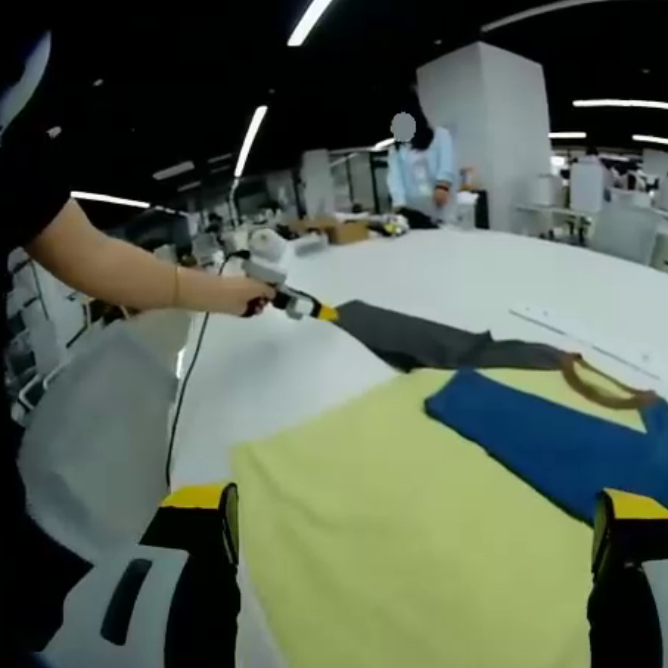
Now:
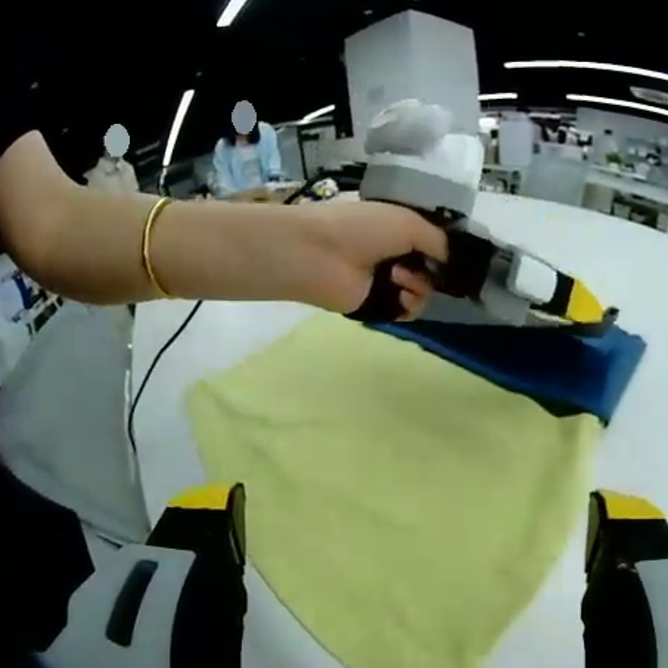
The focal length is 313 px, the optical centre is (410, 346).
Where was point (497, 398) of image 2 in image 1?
[552, 517]
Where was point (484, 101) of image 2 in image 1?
[554, 139]
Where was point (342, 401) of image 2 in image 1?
[388, 498]
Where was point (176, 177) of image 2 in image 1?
[247, 190]
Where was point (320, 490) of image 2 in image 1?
[352, 591]
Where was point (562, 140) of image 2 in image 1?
[632, 186]
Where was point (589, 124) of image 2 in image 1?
[654, 166]
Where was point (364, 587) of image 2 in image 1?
out of view
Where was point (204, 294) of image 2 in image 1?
moved
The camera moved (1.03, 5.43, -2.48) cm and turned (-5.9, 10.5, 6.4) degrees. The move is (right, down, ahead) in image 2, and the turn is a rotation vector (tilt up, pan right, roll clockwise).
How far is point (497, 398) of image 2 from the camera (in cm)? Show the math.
Match in image 1: (552, 517)
Lens distortion: too large to triangulate
Depth ≈ 24.8 cm
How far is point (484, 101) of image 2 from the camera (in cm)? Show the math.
Match in image 1: (554, 139)
Lens distortion: too large to triangulate
Depth ≈ 475.8 cm
